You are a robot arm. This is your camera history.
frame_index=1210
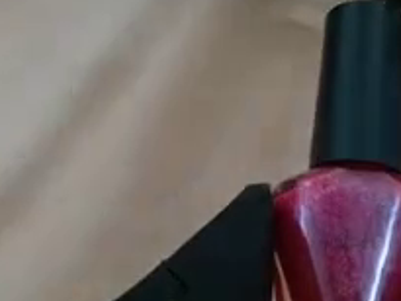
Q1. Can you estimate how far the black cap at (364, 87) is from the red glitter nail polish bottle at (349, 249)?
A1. 2.8 centimeters

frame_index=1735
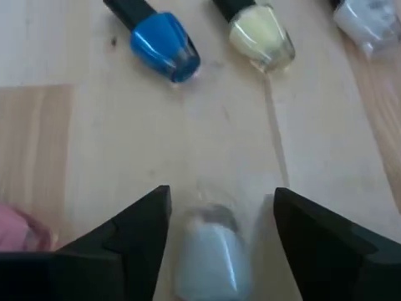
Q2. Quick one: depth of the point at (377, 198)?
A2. 11.5 centimeters

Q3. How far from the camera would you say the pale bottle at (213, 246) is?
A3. 10.1 centimeters

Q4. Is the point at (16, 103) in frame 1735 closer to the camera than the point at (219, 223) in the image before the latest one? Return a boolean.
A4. false

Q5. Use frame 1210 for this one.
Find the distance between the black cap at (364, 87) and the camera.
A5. 10.2 centimeters

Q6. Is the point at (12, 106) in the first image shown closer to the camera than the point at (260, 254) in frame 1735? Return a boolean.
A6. false

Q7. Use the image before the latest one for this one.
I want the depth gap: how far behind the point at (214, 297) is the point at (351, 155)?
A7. 2.8 centimeters

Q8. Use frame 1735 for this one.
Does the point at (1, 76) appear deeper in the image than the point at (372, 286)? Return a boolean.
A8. true

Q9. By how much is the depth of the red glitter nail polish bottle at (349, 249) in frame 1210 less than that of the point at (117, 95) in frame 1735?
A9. 4.2 centimeters

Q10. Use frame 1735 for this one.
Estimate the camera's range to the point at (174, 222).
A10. 11.0 centimeters

